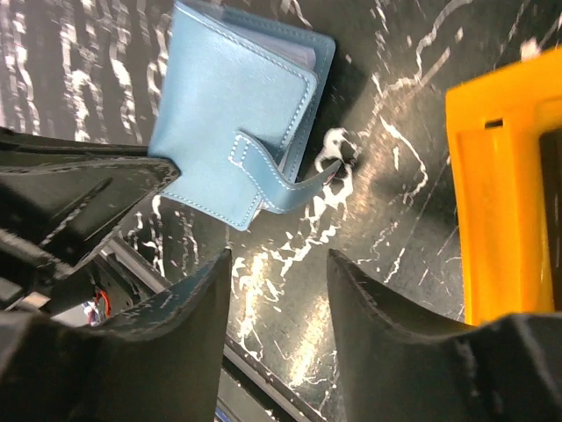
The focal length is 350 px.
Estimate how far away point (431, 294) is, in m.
0.177
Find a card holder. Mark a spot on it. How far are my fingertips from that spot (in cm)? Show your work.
Where the fingertips would meet: pixel (280, 259), depth ≈ 14.9 cm
Card holder: pixel (242, 90), depth ≈ 16.2 cm
Ahead = object depth - fingertip depth = 16.2 - 14.9 = 1.3 cm
Right of the fingertips ≈ -1.8 cm
Down from the fingertips ≈ -7.8 cm
Straight-line distance = √(ahead² + right² + down²) = √(1.3² + (-1.8)² + (-7.8)²) = 8.1 cm
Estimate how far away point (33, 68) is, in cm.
39.7
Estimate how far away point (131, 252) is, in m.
0.373
